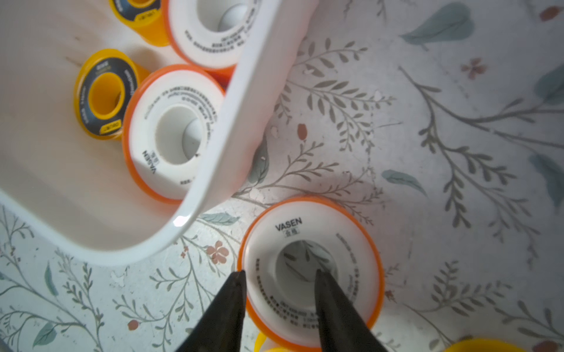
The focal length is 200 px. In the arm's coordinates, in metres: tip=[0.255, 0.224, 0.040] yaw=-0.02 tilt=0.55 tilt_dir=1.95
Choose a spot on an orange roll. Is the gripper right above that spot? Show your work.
Orange roll: at (305, 219)
Going straight down, the gripper lands at: (282, 279)
Error right in the picture ≈ 0.011 m
Error up in the picture ≈ 0.028 m
Picture right, in the arm's axes = (cos(yaw), sin(yaw)) = (cos(-0.02), sin(-0.02)) = (1.000, -0.020)
Picture up, in the arm's axes = (-sin(yaw), cos(yaw)) = (0.020, 1.000)
Move = error right × picture right + error up × picture up = 0.011 × (1.000, -0.020) + 0.028 × (0.020, 1.000) = (0.012, 0.028) m
New position = tip + move = (0.255, 0.224) + (0.012, 0.028) = (0.267, 0.252) m
Length of the move = √(0.012² + 0.028²) = 0.030 m
Lined up (within 0.02 m)? 0.030 ≥ 0.02, so no
